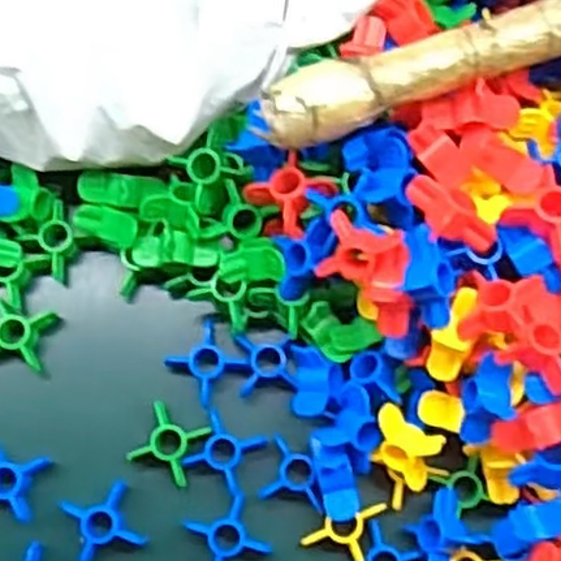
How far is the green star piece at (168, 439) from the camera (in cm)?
55.3
